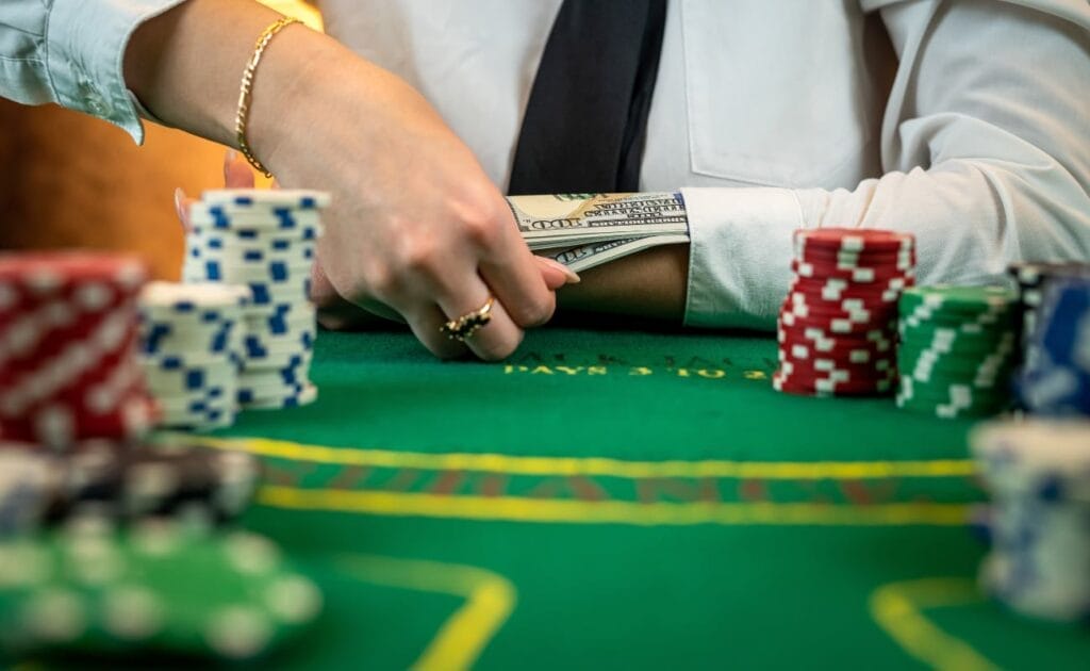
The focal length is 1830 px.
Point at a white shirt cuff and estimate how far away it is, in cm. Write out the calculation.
Location: (739, 255)
Edges: (726, 326), (750, 189)
Size in the image = sqrt((750 - 726)**2 + (326 - 189)**2) = 139 px
Real size ~ 5.5 cm
Distance from the camera = focal length * real size / size in the image = 1830 * 5.5 / 139 = 72.4 cm
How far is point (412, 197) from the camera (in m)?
0.623
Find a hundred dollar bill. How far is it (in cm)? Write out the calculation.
Location: (596, 217)
Edges: (515, 219), (683, 213)
Size in the image = sqrt((683 - 515)**2 + (219 - 213)**2) = 168 px
Real size ~ 6.6 cm
Distance from the camera = focal length * real size / size in the image = 1830 * 6.6 / 168 = 71.9 cm
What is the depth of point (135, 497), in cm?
43.1
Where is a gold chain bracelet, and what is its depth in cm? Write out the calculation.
Location: (248, 86)
Edges: (242, 153), (281, 16)
Size in the image = sqrt((281 - 242)**2 + (153 - 16)**2) = 142 px
Real size ~ 5.2 cm
Distance from the camera = focal length * real size / size in the image = 1830 * 5.2 / 142 = 67.0 cm
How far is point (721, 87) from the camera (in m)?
0.810
